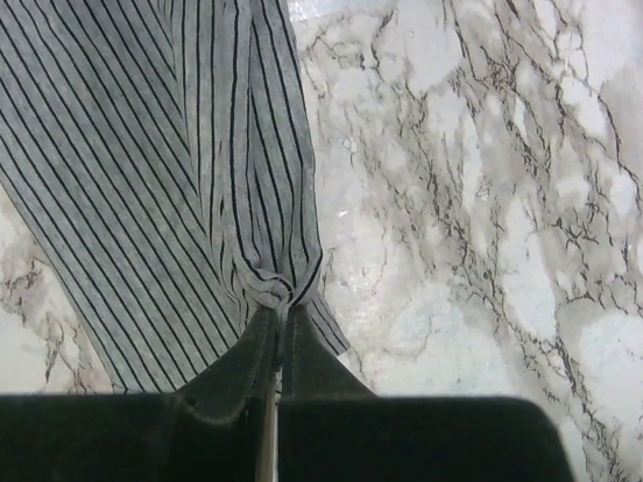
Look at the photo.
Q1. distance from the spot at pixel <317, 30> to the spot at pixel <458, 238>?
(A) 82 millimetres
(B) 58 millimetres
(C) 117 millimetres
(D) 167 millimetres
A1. (C)

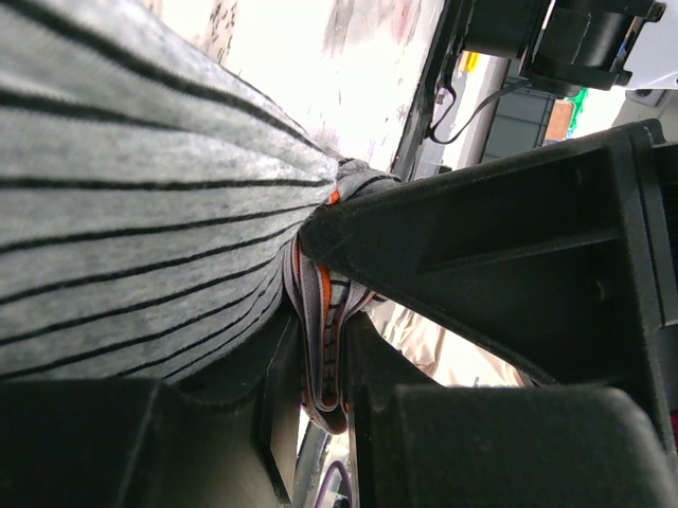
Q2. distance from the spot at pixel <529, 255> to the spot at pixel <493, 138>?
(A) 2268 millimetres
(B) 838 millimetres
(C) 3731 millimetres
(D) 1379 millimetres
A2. (A)

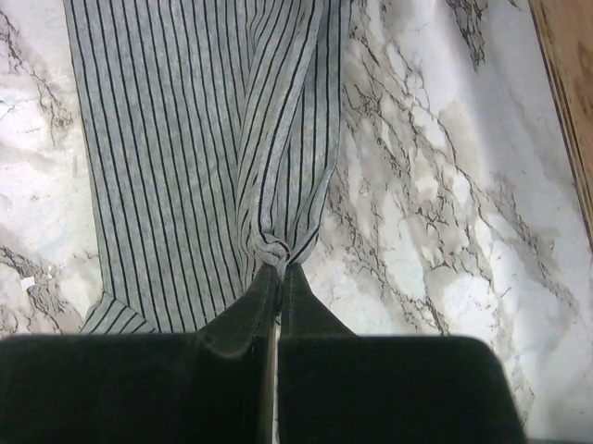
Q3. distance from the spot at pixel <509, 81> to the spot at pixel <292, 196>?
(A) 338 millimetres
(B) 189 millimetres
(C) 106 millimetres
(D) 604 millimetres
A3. (B)

